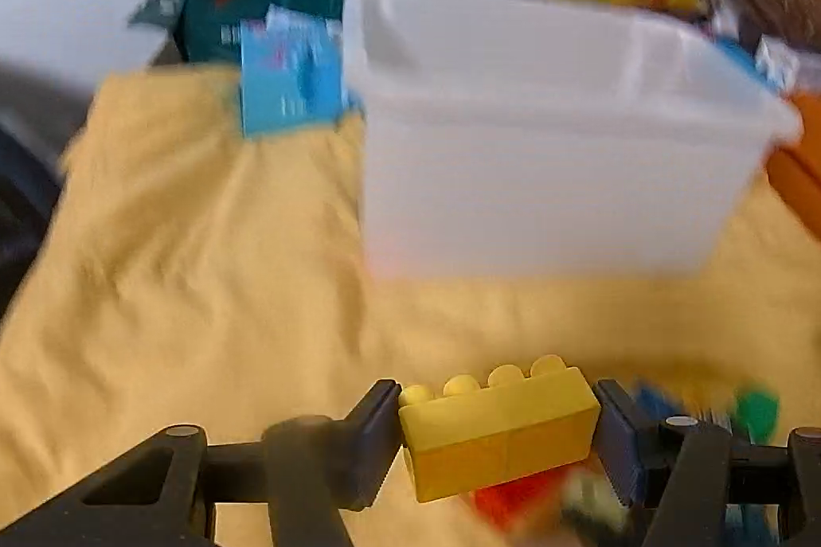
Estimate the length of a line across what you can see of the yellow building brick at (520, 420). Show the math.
True span: about 4.5 cm
Edge pixels: (405, 447), (597, 403)
Span in pixels = sqrt((597 - 405)^2 + (447 - 403)^2) = 197 px
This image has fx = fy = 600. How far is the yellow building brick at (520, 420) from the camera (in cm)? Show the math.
Distance = focal length * true span / span in pixels = 600 * 4.5 / 197 = 13.7 cm
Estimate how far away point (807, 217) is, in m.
0.50
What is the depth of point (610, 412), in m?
0.13
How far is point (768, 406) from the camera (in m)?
0.29
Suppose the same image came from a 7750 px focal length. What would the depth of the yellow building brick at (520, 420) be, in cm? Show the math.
Distance = focal length * true span / span in pixels = 7750 * 4.5 / 197 = 177.0 cm
